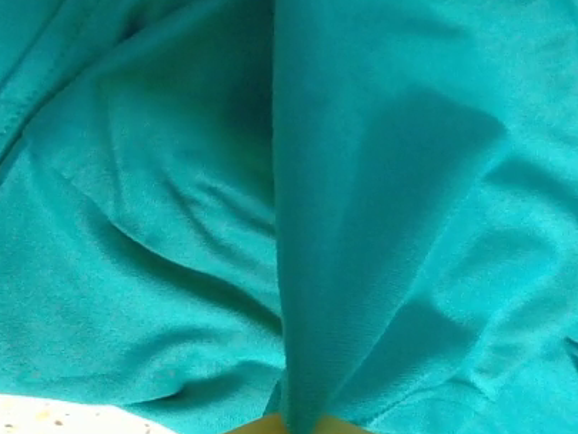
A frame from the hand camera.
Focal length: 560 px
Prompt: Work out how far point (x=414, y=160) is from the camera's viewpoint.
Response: It's roughly 6.1 inches from the lens.

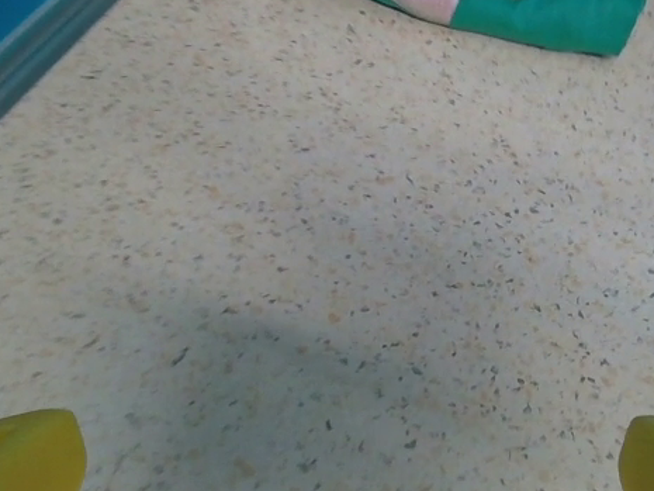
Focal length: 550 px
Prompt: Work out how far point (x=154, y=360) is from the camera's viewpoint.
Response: It's roughly 7.8 inches from the lens.

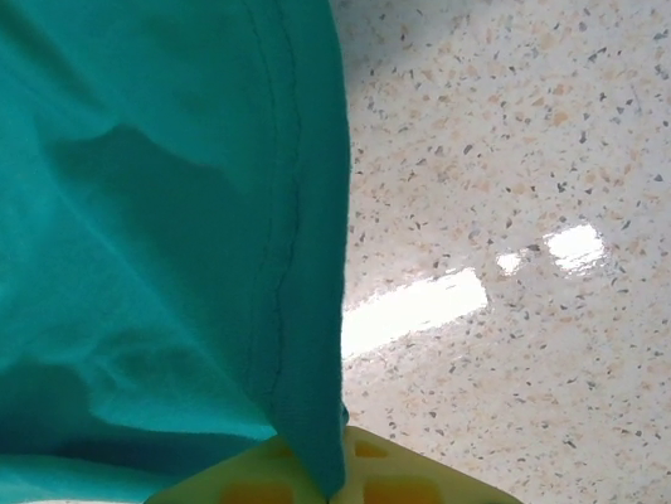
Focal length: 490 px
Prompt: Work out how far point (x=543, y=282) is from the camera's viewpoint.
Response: It's roughly 7.2 inches from the lens.

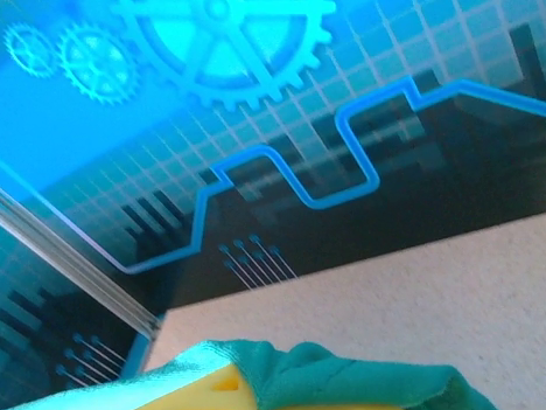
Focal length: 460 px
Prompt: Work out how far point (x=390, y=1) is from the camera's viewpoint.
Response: It's roughly 20.7 inches from the lens.

